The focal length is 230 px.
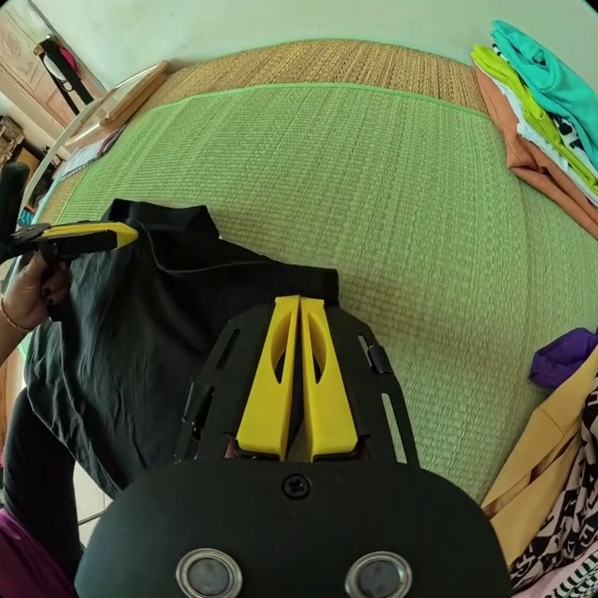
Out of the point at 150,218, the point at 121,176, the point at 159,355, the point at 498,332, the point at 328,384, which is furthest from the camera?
the point at 121,176

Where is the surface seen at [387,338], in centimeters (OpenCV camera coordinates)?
(7.4, 3.2, 18.4)

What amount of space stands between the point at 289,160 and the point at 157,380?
11.41 inches

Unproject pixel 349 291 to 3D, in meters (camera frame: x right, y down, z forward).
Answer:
(0.044, -0.007, 0.201)

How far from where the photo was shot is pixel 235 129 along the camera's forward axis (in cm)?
29.4

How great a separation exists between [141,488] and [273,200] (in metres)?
0.259

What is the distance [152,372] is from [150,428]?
0.196ft

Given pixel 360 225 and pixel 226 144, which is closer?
pixel 360 225

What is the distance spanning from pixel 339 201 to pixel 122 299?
0.276m

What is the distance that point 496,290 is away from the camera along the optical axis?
172 mm

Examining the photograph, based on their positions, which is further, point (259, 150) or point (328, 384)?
point (259, 150)

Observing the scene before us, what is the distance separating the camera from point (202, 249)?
224 millimetres

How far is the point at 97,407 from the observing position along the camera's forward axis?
207mm

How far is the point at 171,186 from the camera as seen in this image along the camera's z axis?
290 millimetres

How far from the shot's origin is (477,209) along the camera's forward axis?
195mm

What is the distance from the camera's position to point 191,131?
1.054 ft

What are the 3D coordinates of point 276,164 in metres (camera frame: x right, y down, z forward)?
(-0.027, -0.165, 0.259)

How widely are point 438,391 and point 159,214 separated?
0.366m

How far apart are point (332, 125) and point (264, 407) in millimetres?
333

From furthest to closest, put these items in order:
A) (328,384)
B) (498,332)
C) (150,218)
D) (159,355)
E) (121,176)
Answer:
(121,176) → (150,218) → (159,355) → (498,332) → (328,384)

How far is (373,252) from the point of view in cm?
20.7

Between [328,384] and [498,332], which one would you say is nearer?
[328,384]

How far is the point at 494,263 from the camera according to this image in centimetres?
17.8
